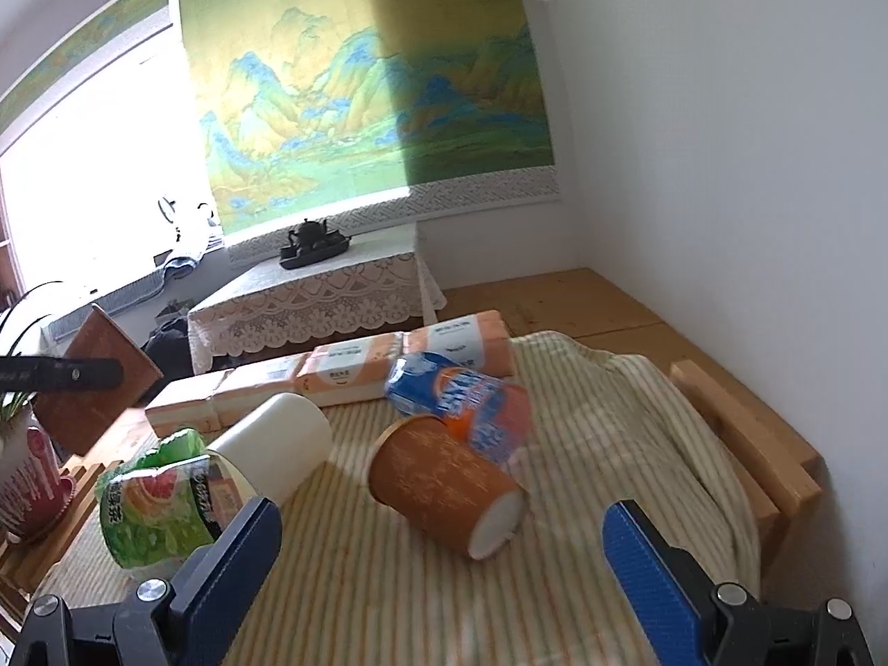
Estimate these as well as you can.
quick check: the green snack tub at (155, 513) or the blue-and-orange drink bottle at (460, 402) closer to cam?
green snack tub
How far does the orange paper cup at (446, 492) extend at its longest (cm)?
10.3
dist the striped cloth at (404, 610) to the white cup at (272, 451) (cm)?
15.6
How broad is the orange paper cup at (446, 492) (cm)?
5.7
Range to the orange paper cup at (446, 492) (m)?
0.238
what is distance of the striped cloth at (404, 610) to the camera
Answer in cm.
22.5
